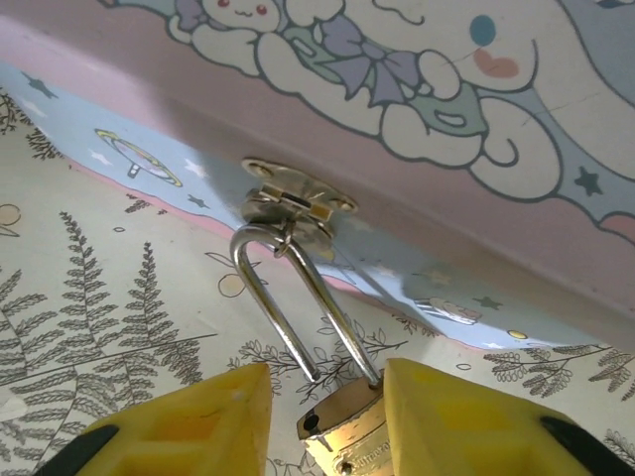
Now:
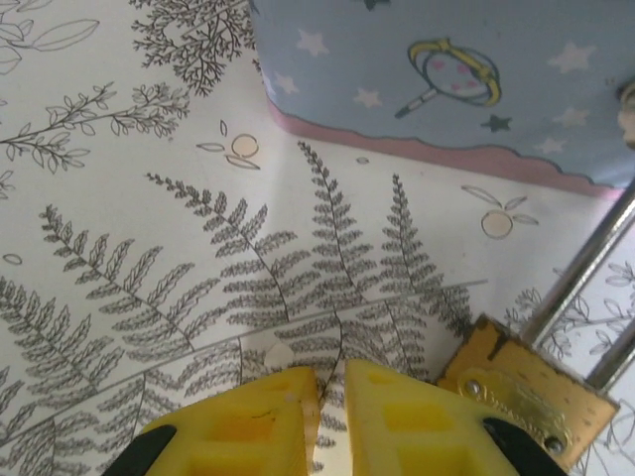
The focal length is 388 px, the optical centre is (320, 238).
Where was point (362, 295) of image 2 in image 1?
[102, 349]
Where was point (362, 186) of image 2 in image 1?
[115, 253]
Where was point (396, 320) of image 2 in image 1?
[130, 371]
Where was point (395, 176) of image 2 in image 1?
[147, 243]
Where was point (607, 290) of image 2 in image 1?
[318, 338]
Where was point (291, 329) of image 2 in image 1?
[27, 384]
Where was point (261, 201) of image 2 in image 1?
[16, 266]
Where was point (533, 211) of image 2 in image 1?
[263, 274]
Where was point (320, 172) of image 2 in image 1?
[78, 239]
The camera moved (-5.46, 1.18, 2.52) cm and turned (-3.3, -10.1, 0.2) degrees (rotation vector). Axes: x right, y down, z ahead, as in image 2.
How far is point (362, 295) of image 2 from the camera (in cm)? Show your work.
Match in image 1: (102, 349)
Lens distortion: small
With the camera's turn undone = (102, 349) rotated by (3.3, 10.1, -0.2) degrees = (187, 318)
Disparity in x = 187 - 362 = -175 px
Pixels from centre = 187 - 320 = -133 px
Depth = (focal length × move right - pixels from centre × move ahead) / disparity = (388 × (-5.46) - (-133) × 2.52) / (-175) = (-2118.48 - (-335.16)) / (-175) = -1783.32 / (-175) = 10.2 cm
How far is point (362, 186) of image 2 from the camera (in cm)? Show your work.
Match in image 1: (115, 253)
Lens distortion: small
With the camera's turn undone = (115, 253) rotated by (3.3, 10.1, -0.2) degrees = (196, 231)
Disparity in x = 196 - 362 = -166 px
Pixels from centre = 196 - 320 = -124 px
Depth = (focal length × move right - pixels from centre × move ahead) / disparity = (388 × (-5.46) - (-124) × 2.52) / (-166) = (-2118.48 - (-312.48)) / (-166) = -1806 / (-166) = 10.9 cm
